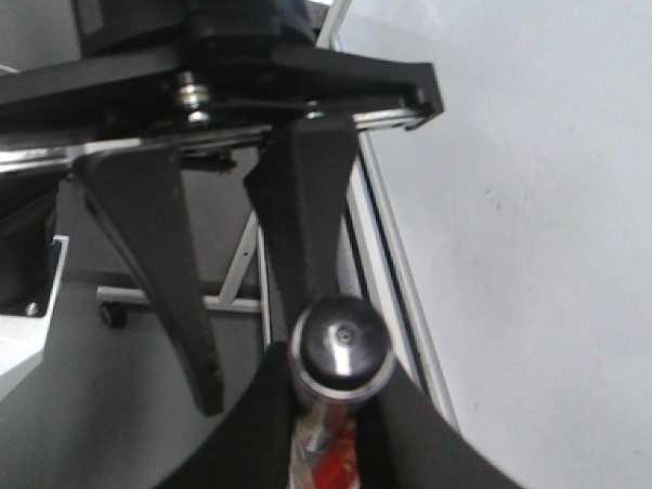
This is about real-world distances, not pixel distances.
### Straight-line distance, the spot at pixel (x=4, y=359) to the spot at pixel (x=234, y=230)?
756 millimeters

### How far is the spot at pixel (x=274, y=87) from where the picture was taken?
144 millimeters

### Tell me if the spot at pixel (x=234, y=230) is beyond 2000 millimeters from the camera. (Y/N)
N

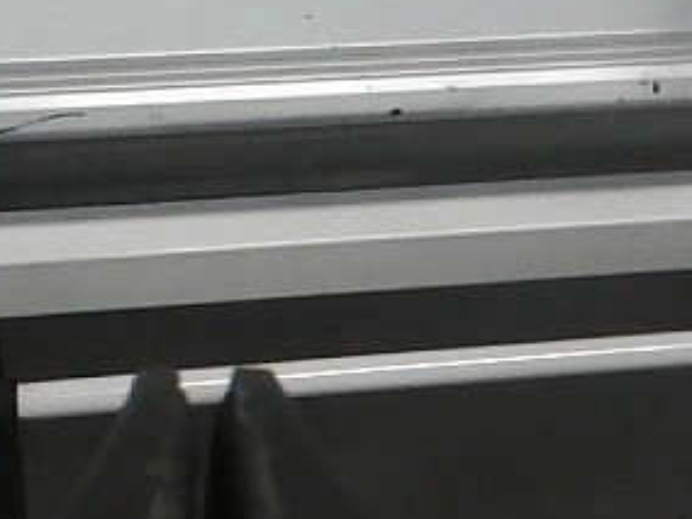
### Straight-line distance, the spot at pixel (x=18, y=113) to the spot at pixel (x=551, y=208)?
142 millimeters

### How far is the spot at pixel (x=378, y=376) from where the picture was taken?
352 millimeters

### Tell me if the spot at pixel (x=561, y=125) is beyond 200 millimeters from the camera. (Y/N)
Y

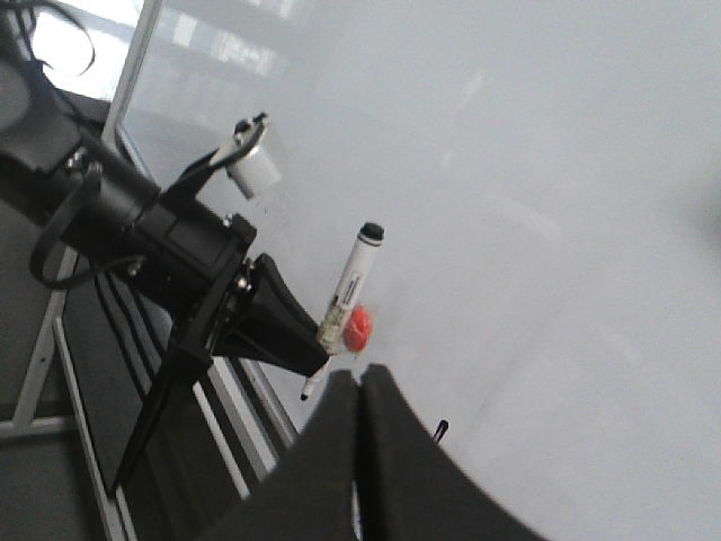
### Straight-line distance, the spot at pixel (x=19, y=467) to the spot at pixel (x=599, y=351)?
1302 millimeters

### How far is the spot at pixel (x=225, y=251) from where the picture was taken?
313 millimeters

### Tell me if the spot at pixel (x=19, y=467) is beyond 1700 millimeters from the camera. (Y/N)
N

